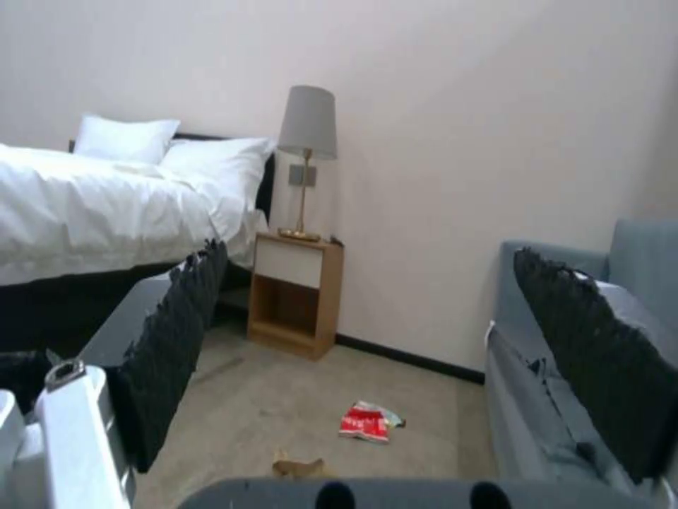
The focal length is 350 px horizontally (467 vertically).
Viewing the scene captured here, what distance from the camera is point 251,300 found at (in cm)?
181.7

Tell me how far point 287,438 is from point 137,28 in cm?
246.1

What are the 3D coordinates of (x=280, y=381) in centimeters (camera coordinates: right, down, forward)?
(-25.4, 40.5, 147.4)

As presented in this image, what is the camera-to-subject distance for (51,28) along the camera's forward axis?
2.643m

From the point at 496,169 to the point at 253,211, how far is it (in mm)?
1315

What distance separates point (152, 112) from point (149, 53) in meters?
0.309

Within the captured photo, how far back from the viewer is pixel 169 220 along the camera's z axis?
1291mm

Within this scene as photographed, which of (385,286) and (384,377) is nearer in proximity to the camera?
(384,377)

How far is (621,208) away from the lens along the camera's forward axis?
1.609 m

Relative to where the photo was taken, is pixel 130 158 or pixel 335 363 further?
pixel 130 158

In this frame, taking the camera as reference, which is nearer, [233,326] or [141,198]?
[141,198]

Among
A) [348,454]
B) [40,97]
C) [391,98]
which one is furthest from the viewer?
[40,97]

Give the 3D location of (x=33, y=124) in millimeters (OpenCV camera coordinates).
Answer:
(-2507, -804, 2797)

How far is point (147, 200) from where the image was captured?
1.199 metres

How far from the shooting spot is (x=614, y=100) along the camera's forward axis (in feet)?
5.248

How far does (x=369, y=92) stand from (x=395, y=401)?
1271mm

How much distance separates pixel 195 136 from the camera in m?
2.280

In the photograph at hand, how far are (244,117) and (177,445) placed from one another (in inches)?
64.79

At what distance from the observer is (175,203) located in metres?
1.331

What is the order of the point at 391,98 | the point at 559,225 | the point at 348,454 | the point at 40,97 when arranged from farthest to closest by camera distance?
the point at 40,97
the point at 391,98
the point at 559,225
the point at 348,454

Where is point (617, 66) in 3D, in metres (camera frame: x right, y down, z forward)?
(1.292, -0.662, 1.590)

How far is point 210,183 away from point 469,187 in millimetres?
1305

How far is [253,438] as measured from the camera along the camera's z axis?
107.6 cm
